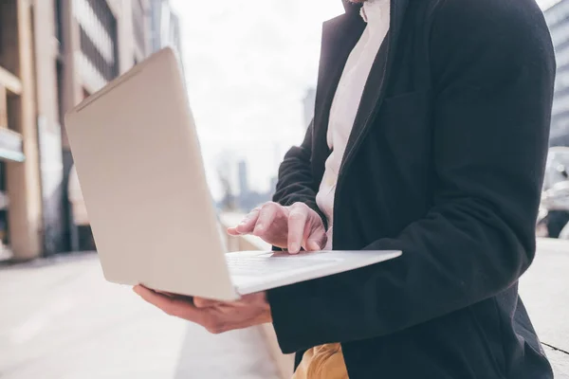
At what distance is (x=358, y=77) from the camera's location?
84 centimetres

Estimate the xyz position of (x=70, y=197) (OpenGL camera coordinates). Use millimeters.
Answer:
(-5902, -222, -12523)

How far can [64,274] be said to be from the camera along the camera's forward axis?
8.01 metres

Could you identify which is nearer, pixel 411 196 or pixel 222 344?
pixel 411 196

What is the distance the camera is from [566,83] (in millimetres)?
43562

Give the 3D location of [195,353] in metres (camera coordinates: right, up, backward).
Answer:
(-0.65, -1.20, -3.31)

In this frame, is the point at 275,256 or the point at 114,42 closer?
the point at 275,256

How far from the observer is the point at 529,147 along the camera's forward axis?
56cm

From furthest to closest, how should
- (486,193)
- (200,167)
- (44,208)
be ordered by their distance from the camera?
(44,208) > (486,193) > (200,167)

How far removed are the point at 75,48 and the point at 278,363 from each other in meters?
13.3

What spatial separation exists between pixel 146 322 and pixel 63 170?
9974 mm

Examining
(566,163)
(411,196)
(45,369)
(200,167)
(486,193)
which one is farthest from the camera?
(566,163)

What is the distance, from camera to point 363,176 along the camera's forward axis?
70 centimetres

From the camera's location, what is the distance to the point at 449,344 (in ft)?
2.07

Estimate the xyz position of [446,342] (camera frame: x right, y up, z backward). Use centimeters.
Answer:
(23, -21, -63)

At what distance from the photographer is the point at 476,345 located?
0.63 metres

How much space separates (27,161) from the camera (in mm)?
10773

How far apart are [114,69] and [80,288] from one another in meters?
14.3

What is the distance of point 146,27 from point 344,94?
31.3 m

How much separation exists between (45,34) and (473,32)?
13598 mm

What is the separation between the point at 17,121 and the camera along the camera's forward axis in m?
10.8

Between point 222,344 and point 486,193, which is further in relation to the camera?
point 222,344

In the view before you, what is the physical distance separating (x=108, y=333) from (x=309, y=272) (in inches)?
156
